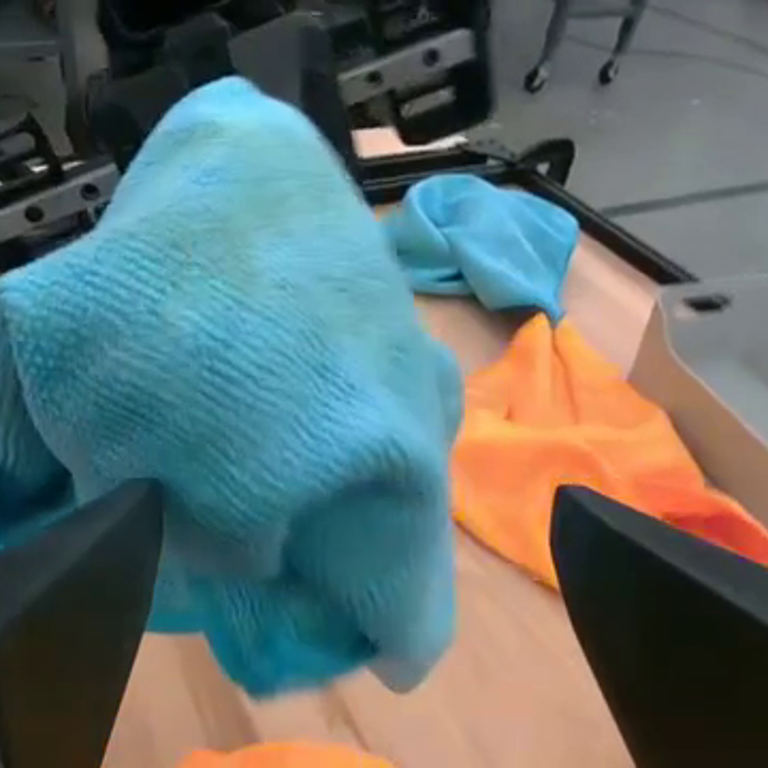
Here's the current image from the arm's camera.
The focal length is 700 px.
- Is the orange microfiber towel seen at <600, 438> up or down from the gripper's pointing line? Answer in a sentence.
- To aim directly at the orange microfiber towel seen at <600, 438>, the end effector must shift, in its own frame, down.
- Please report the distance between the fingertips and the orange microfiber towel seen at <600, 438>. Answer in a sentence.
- Distance from the claw tips to the orange microfiber towel seen at <600, 438> is estimated at 39.1 cm.
